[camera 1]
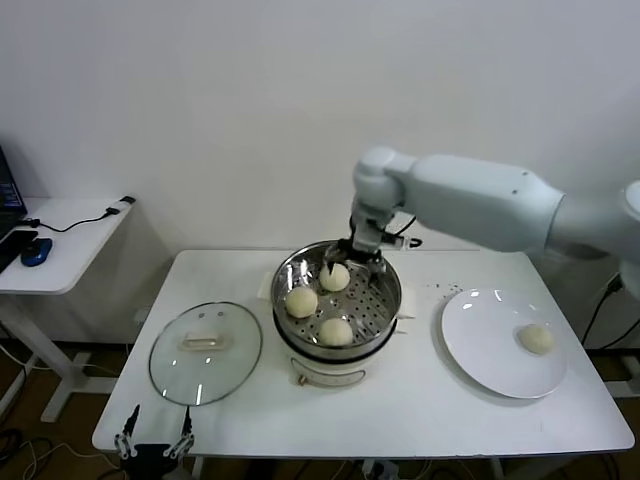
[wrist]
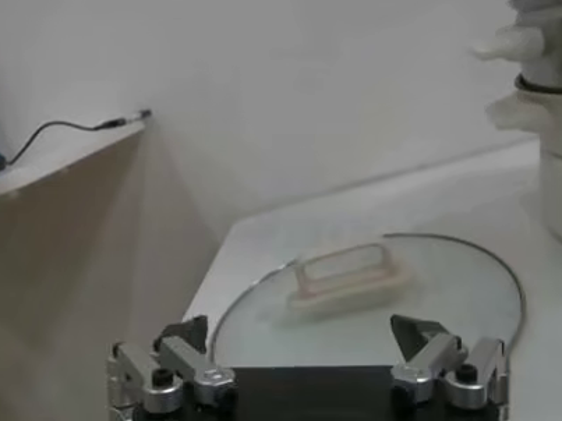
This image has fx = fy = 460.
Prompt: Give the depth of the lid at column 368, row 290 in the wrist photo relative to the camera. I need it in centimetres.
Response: 44.9 cm

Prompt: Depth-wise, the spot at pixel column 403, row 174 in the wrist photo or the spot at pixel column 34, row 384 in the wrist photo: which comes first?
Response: The spot at pixel column 403, row 174 in the wrist photo

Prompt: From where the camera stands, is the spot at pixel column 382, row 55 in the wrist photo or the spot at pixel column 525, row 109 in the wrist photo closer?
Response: The spot at pixel column 525, row 109 in the wrist photo

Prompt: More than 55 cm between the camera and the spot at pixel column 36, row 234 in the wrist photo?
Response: Yes

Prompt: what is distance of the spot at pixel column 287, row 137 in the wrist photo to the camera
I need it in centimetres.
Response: 74.8 cm

